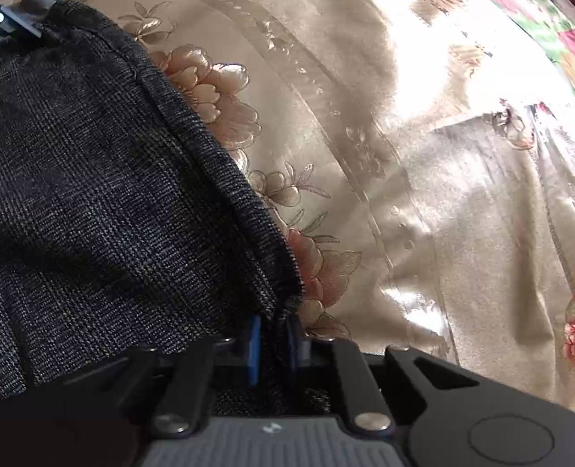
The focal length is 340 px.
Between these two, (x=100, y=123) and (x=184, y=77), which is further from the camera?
(x=184, y=77)

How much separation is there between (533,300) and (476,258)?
0.061 m

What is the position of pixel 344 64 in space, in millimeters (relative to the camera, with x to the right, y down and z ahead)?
(38, -110, 201)

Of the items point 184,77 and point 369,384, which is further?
point 184,77

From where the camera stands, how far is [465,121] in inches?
8.09

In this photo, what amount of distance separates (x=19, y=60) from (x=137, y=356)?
216 mm

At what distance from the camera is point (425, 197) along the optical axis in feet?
0.582

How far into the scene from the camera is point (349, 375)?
0.074 metres

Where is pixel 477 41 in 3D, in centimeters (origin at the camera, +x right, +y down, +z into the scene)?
(18.9, -18.9, 25.9)

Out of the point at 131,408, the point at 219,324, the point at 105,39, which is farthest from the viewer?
the point at 105,39

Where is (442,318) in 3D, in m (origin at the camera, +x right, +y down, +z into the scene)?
(0.081, 0.043, 0.160)

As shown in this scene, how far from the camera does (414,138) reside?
189 millimetres

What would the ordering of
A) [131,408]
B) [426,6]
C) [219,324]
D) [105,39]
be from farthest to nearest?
[426,6]
[105,39]
[219,324]
[131,408]

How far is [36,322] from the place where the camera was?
0.109 meters

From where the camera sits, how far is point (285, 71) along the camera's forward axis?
0.189 m

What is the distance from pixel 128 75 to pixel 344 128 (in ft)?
0.392

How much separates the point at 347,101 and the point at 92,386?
187mm

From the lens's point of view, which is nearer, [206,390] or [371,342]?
[206,390]

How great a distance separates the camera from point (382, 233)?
0.539 feet

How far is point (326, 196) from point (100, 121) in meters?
0.116

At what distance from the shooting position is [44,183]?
0.123 m

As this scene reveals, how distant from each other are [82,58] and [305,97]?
131 mm

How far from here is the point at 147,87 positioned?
15.0cm
